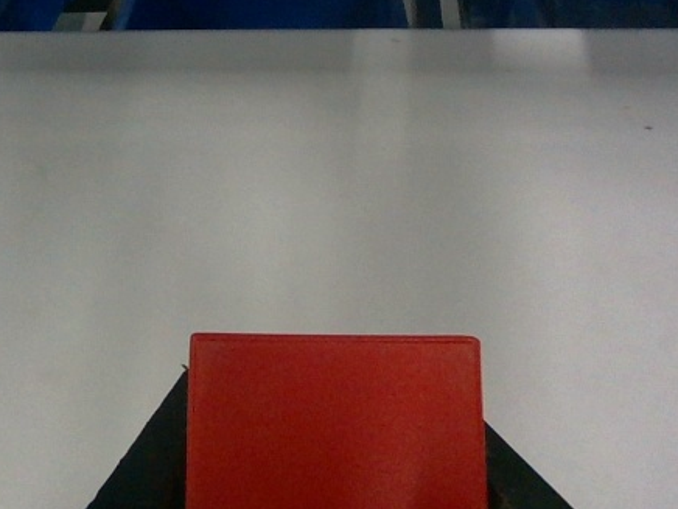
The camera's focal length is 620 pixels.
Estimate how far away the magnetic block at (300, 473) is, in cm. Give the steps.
Physical size ≈ 3.4 cm
Edges: (185, 473), (485, 473)
Apparent size = 485 - 185 = 300 px
Depth = focal length · physical size / apparent size = 620 · 3.4 / 300 = 7.0 cm
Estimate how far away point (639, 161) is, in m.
0.325
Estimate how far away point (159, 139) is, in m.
0.357
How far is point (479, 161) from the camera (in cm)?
33.2
